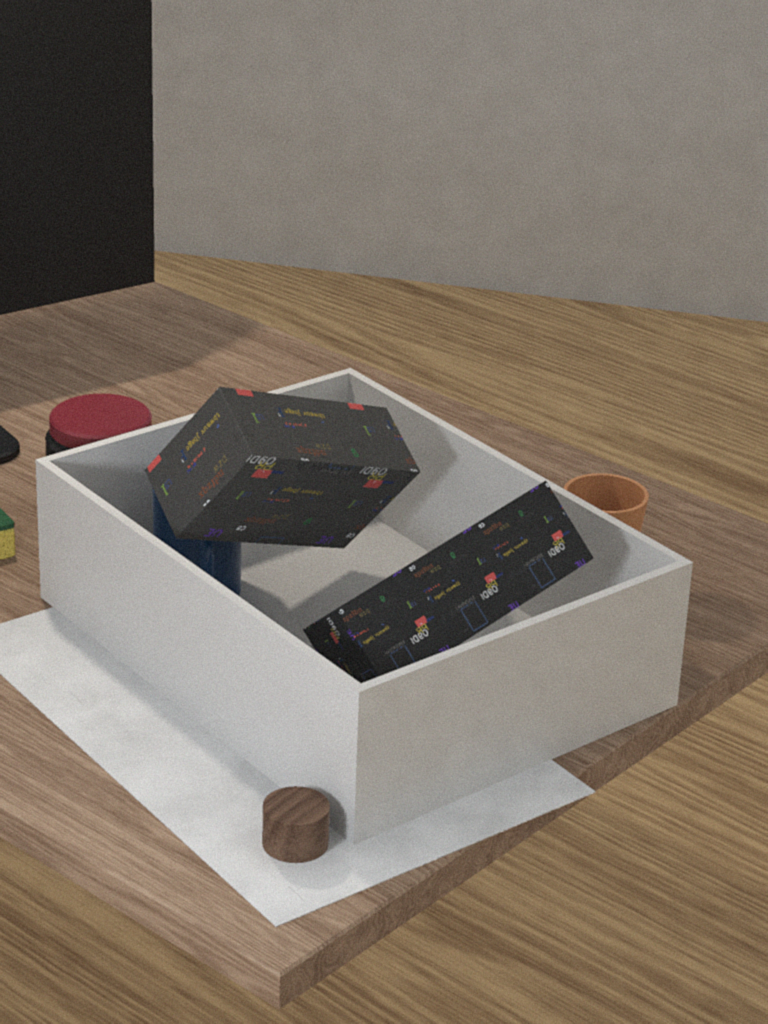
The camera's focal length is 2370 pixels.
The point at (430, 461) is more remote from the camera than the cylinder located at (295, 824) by thirty-five centimetres.
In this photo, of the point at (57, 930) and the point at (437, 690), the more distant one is the point at (57, 930).
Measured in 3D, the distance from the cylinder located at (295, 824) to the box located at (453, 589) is twenty-one centimetres.
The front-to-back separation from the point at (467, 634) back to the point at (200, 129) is two hundred seventy centimetres.
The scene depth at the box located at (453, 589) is one hundred sixty-four centimetres.
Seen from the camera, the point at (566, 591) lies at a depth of one hundred eighty centimetres.
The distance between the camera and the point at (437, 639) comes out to one hundred sixty-two centimetres.
